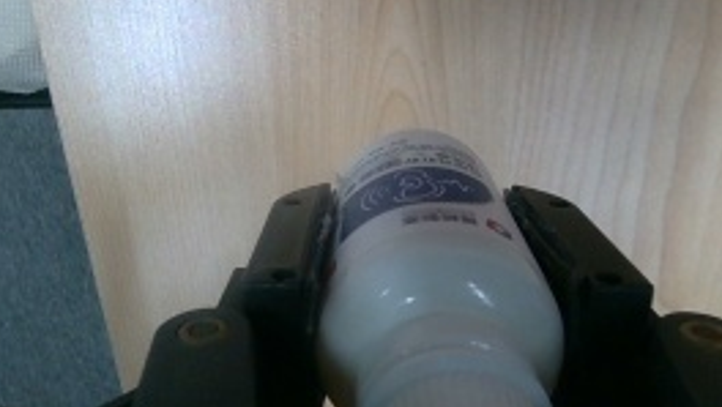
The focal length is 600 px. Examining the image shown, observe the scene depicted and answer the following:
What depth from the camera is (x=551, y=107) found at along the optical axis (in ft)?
0.74

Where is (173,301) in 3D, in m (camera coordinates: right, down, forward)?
(-0.080, 0.042, 0.252)

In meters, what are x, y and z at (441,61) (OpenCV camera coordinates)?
(0.029, -0.052, 0.217)

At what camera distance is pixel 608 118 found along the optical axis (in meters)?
0.23

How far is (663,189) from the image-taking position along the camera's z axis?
24.2cm

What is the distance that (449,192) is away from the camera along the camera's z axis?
8.7 centimetres

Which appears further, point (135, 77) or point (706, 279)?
point (706, 279)

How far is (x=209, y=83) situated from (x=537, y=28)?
0.394 ft

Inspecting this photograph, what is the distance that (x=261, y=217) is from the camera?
23.8 cm

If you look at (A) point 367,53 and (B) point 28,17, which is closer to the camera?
(A) point 367,53

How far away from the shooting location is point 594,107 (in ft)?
0.74

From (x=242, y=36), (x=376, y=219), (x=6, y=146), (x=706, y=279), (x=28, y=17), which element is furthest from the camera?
(x=6, y=146)

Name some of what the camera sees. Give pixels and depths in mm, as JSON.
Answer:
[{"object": "white bottle", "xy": [425, 279], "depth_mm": 72}]

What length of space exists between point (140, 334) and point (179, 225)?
5.7 centimetres

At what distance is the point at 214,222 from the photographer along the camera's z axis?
0.781 feet

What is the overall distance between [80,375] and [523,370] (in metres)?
1.09

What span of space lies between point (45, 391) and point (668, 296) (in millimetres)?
1050

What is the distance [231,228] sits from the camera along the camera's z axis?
0.24m
